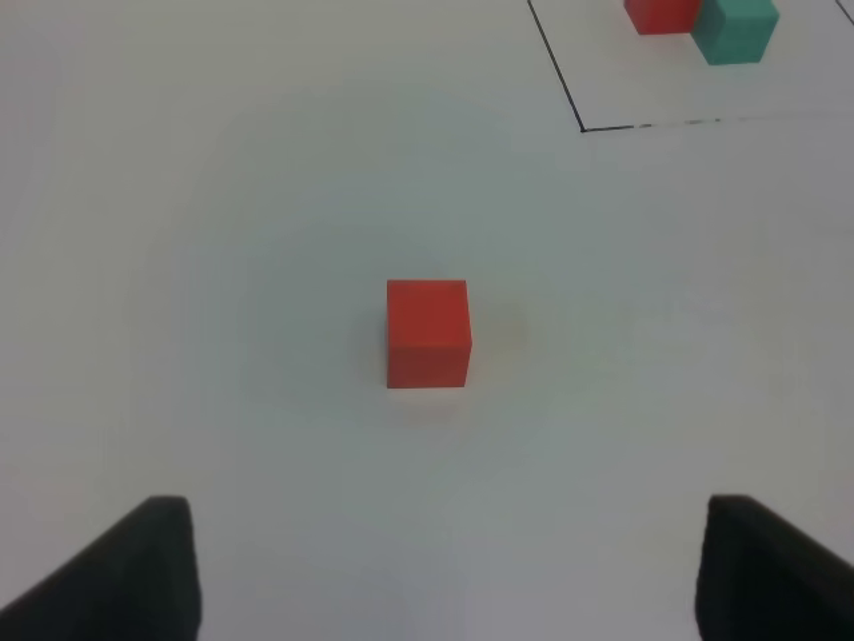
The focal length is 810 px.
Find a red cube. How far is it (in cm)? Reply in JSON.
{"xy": [427, 333], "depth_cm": 35.6}
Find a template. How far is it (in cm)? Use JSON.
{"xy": [654, 87], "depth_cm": 51.5}
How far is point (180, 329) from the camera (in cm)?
39.7
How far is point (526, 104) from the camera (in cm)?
50.3
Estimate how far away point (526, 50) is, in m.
0.535
